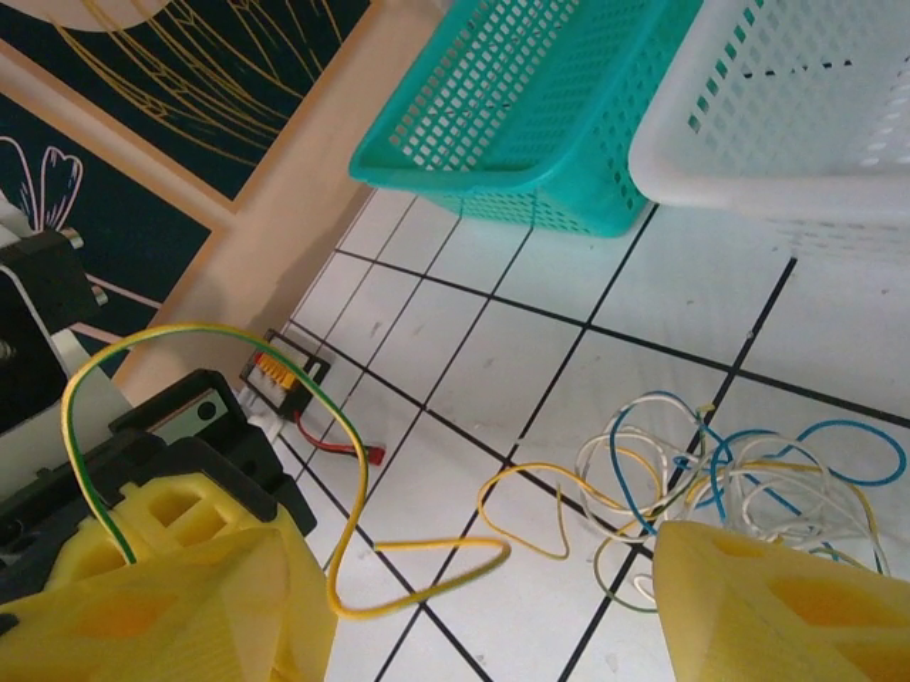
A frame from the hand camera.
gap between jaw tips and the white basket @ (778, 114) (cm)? 28.2 cm
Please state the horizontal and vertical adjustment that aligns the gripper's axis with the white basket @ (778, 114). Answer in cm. right: 15.7 cm / up: 5.3 cm
